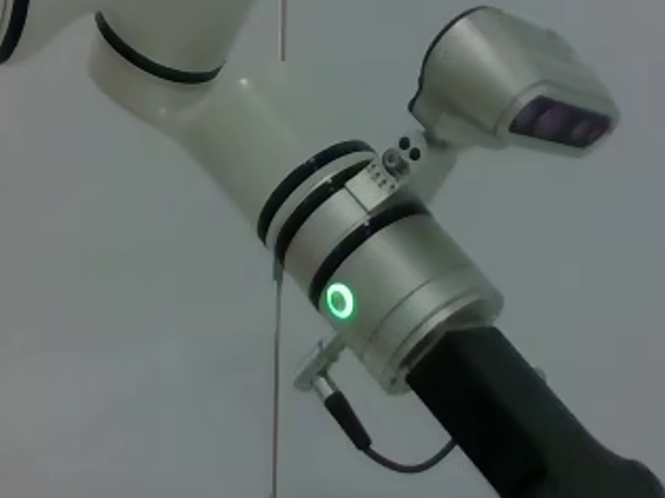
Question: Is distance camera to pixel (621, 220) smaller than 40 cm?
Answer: no

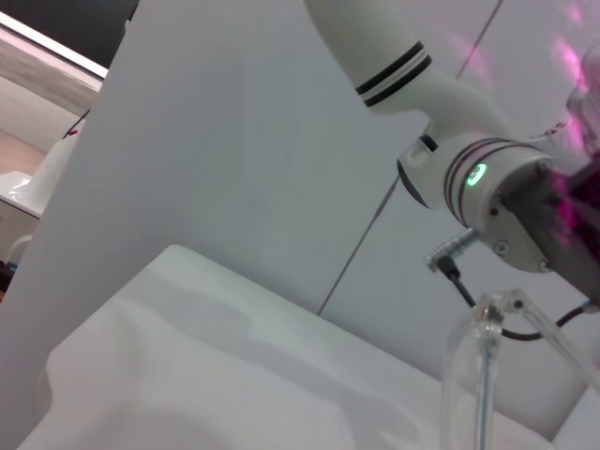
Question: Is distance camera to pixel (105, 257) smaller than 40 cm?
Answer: no

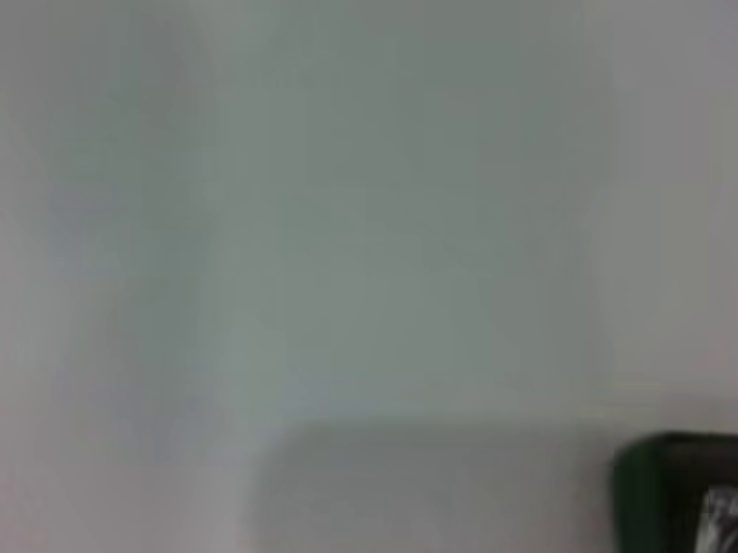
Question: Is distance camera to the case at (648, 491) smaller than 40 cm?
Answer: yes

